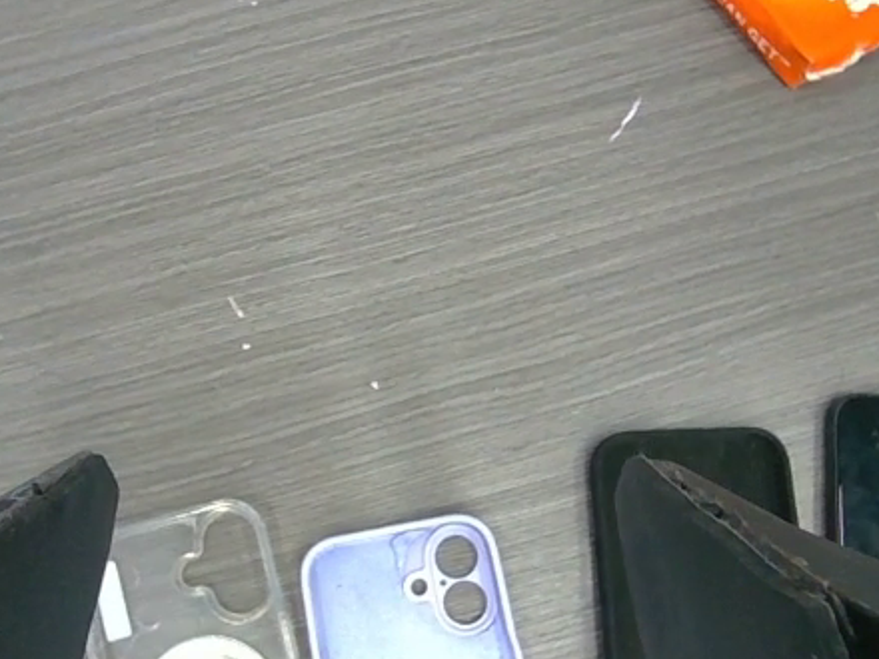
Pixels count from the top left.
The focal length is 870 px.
how far to the black rubbery phone case at x=734, y=454 from the fingertips
Roughly is fine.
0.24 m
